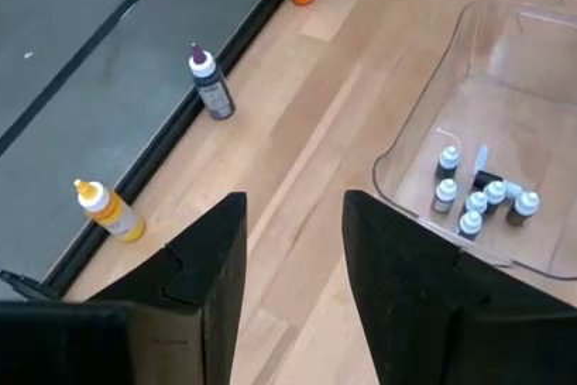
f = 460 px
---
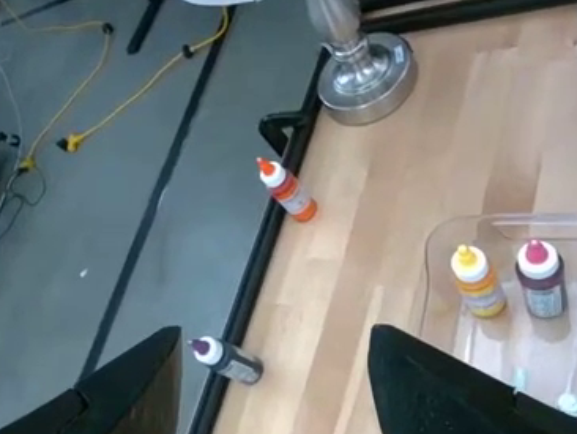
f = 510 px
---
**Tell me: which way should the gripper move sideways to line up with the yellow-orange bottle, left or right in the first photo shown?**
Left

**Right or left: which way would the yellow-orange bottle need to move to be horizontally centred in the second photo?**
Left

